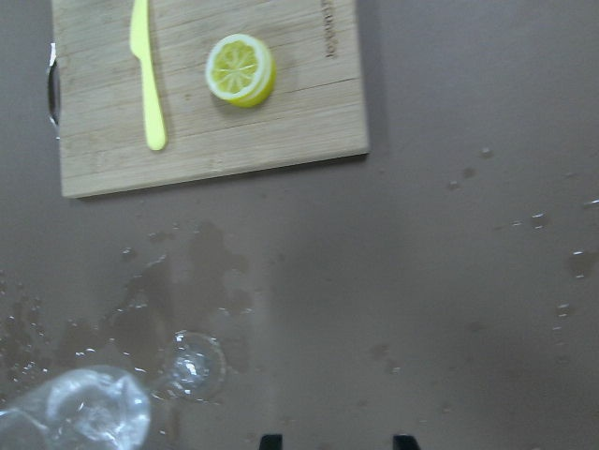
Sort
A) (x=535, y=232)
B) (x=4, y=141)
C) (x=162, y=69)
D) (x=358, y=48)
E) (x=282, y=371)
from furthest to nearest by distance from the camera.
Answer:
1. (x=4, y=141)
2. (x=162, y=69)
3. (x=282, y=371)
4. (x=358, y=48)
5. (x=535, y=232)

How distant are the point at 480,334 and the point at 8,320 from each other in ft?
1.682

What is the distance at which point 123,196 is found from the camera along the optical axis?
465mm

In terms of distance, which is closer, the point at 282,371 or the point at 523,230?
the point at 523,230

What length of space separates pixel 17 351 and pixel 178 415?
219 millimetres

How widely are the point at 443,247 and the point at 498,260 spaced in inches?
1.76

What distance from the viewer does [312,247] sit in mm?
404

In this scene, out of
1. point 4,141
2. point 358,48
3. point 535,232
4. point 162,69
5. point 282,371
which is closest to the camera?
point 535,232

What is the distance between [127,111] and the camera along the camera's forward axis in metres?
0.445

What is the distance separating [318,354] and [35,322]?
33.4 cm

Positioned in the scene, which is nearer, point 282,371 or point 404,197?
point 404,197

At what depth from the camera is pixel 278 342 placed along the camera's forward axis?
41.0 cm

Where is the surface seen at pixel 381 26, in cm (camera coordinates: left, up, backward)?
(-7.3, 17.7, -39.0)

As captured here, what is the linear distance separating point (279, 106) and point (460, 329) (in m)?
0.253

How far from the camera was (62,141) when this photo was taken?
46.8 cm

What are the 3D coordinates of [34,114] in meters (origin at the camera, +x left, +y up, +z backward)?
(0.310, 0.127, -0.503)

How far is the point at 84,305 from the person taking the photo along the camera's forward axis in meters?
0.475

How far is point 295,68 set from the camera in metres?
0.396

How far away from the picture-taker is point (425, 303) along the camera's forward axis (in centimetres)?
37.4

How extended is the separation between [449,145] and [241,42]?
20.6 centimetres

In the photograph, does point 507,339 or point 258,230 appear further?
point 258,230

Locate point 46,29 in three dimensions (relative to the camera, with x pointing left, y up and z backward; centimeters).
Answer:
(29.6, 22.5, -50.1)

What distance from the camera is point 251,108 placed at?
407 millimetres
